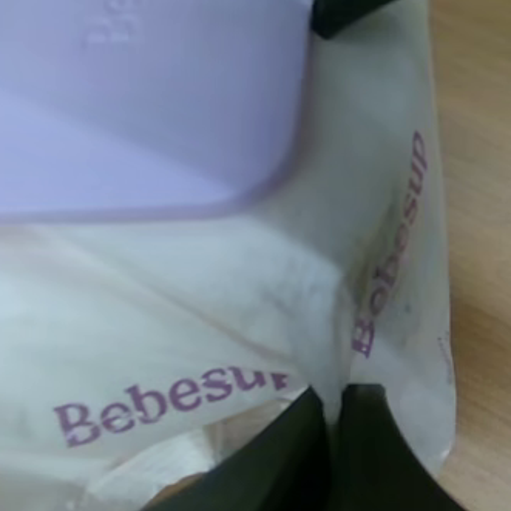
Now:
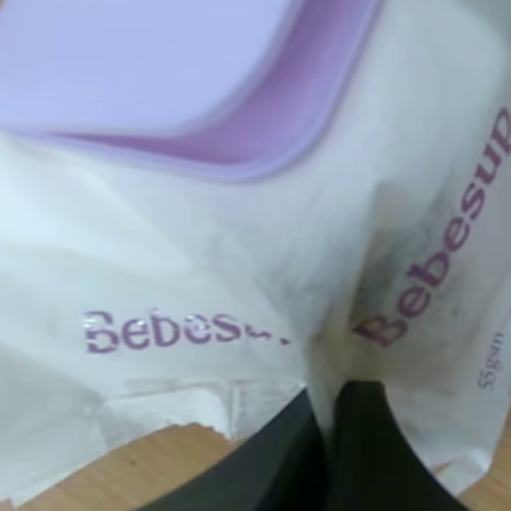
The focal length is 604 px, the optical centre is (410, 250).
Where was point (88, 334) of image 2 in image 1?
moved
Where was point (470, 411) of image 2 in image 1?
hidden
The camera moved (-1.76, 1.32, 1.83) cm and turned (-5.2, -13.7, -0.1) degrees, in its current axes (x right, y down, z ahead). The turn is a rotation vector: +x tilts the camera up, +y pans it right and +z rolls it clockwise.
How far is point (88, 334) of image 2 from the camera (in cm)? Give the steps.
In image 1: it moved, so can't triangulate
Estimated depth ~ 12.4 cm
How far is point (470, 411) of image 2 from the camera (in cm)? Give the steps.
In image 1: hidden, so can't triangulate
Estimated depth ~ 14.6 cm
